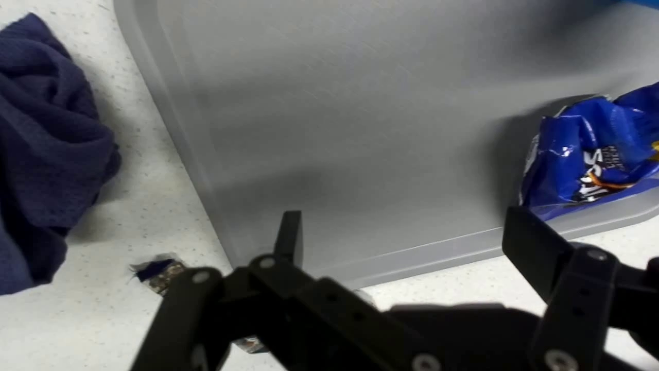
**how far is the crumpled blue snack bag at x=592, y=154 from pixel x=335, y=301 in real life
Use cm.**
Approximately 26.1 cm.

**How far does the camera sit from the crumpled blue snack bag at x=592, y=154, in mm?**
I'd say 268 mm.

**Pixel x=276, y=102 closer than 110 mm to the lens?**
no

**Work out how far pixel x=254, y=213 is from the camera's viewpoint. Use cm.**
Depth: 31.7 cm.

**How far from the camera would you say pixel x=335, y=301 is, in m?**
Approximately 0.090 m.

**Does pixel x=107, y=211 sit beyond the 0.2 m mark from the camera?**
yes

